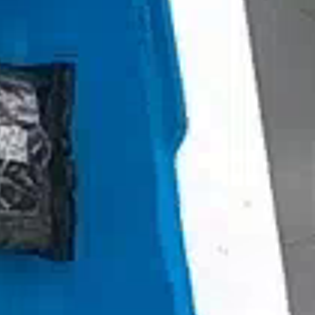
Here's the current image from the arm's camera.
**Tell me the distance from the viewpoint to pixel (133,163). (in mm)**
That's 283 mm.

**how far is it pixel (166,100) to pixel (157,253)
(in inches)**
Best guess: 2.6 in.

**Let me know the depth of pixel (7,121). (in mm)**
Somewhere near 273 mm.

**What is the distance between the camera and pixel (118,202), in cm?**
The depth is 28.4 cm.

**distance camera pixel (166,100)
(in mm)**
285 mm.

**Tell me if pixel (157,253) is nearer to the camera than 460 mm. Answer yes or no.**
Yes.

